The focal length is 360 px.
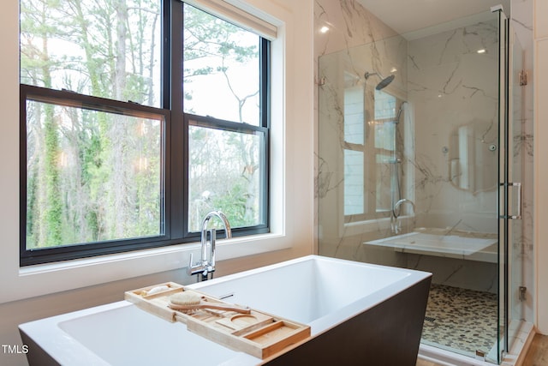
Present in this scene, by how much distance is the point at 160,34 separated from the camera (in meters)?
2.18

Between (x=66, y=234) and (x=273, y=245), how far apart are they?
1.39 metres

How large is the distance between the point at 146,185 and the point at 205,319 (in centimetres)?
109

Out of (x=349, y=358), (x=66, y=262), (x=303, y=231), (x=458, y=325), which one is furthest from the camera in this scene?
(x=303, y=231)

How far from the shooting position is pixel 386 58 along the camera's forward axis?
3.04 m

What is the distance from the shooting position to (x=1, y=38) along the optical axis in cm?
147

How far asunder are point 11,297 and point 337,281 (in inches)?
66.9

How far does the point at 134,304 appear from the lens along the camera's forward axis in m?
1.46

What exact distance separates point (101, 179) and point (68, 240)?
0.34 m

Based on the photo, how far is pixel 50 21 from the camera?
1.74 m

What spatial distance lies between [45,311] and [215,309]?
82cm

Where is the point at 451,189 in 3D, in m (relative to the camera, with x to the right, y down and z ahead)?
(1.38, 0.05, 2.81)

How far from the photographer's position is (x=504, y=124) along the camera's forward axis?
2.20 metres

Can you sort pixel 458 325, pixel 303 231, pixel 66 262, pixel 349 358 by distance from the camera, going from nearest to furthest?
pixel 349 358 → pixel 66 262 → pixel 458 325 → pixel 303 231

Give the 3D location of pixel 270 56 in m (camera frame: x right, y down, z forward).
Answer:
(-0.03, -1.03, 2.94)

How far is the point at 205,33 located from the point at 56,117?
1.15 m

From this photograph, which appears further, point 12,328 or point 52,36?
point 52,36

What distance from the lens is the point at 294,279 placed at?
89.7 inches

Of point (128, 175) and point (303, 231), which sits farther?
point (303, 231)

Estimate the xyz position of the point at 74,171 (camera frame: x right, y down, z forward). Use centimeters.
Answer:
(-99, -6, 179)

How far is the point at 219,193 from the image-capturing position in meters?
2.49

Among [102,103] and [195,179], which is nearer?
[102,103]

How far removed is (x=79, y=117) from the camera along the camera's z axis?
1.81 m
